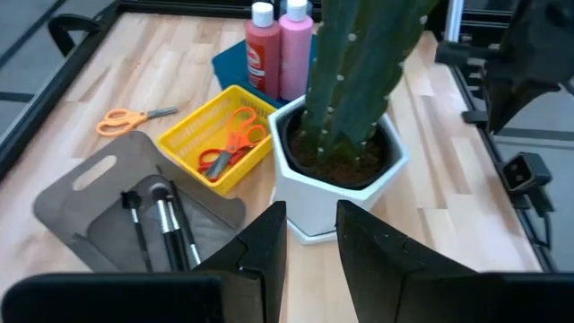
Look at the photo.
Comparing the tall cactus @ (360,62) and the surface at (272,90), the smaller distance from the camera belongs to the tall cactus @ (360,62).
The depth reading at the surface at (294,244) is 369 mm.
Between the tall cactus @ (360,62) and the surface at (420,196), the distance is 296 mm.
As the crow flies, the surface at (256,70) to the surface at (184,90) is 165 mm.
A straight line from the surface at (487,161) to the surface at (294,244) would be 344 mm long.
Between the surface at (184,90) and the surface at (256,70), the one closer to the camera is the surface at (256,70).
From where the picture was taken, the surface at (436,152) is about 467 mm away.
